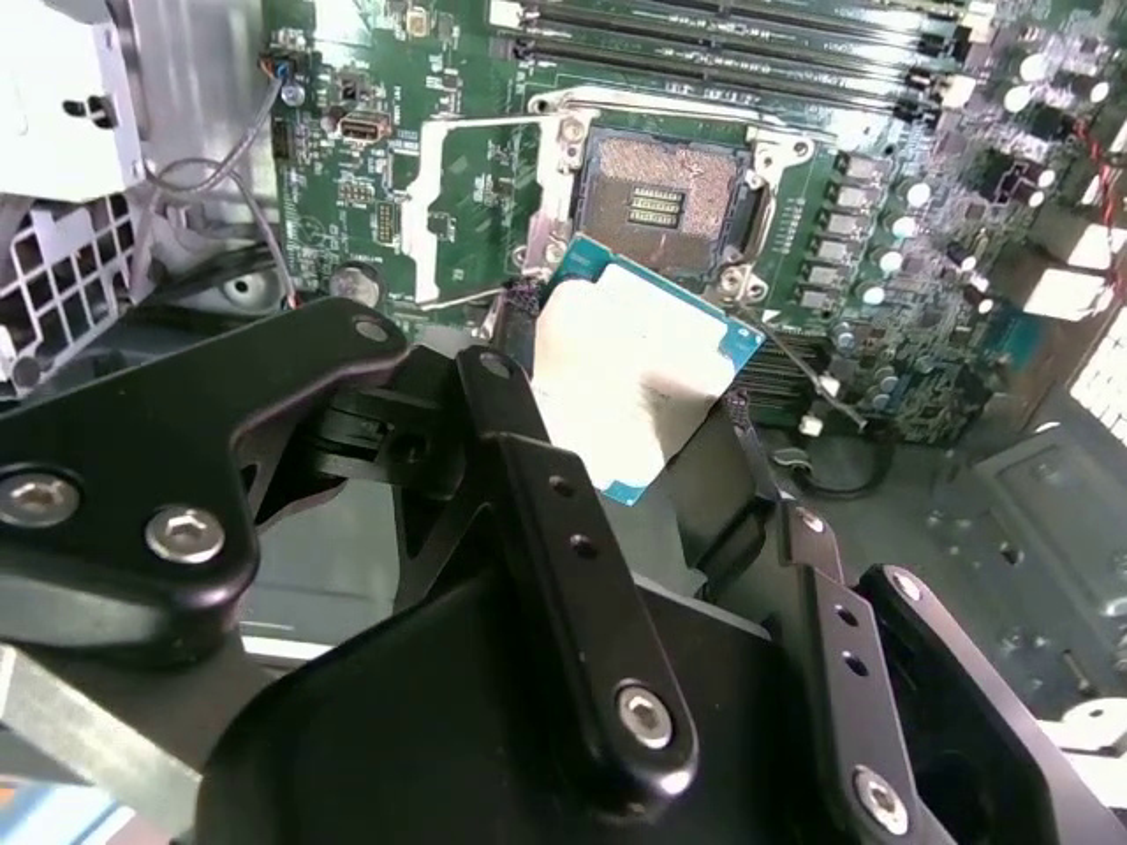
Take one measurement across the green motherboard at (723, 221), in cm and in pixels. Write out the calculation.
Actual size ≈ 28.8 cm
Edges: (284, 221), (1036, 221)
Size in the image = 1036 - 284 = 752 px
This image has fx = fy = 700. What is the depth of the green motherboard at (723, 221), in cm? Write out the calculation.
Depth = focal length × actual size / size in the image = 700 × 28.8 / 752 = 26.8 cm
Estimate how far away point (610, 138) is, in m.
0.246
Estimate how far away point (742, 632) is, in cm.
9.2
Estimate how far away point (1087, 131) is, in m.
0.236
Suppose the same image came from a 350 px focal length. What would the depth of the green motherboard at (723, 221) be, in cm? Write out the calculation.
Depth = focal length × actual size / size in the image = 350 × 28.8 / 752 = 13.4 cm
